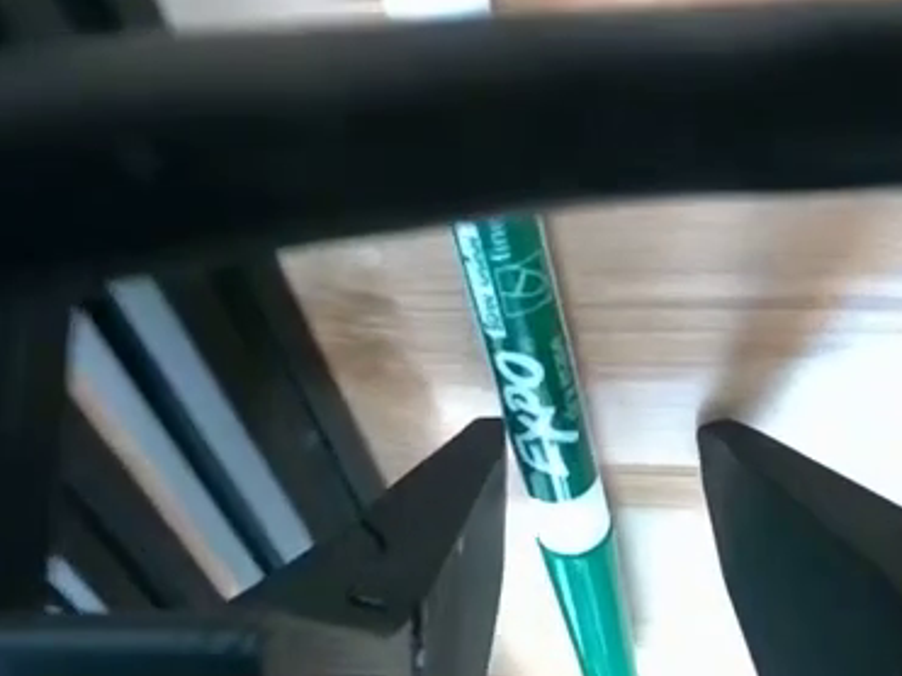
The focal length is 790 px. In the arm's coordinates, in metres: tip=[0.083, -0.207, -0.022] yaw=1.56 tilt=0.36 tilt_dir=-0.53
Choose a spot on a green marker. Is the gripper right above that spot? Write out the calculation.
Green marker: at (545, 460)
Spot straight below the gripper: (617, 458)
Gap right in the image: about -0.009 m
Gap up in the image: about 0.007 m
Image right, in the arm's axes = (cos(yaw), sin(yaw)) = (cos(1.56), sin(1.56)) = (0.011, 1.000)
Image up, in the arm's axes = (-sin(yaw), cos(yaw)) = (-1.000, 0.011)
Move = gap right * image right + gap up * image up = -0.009 * (0.011, 1.000) + 0.007 * (-1.000, 0.011) = (-0.007, -0.009) m
Goal = tip + move = (0.083, -0.207) + (-0.007, -0.009) = (0.076, -0.216) m
Distance to move = sqrt((-0.007)^2 + (-0.009)^2) = 0.011 m
Lined up (within 0.02 m)? 0.011 < 0.02, so yes
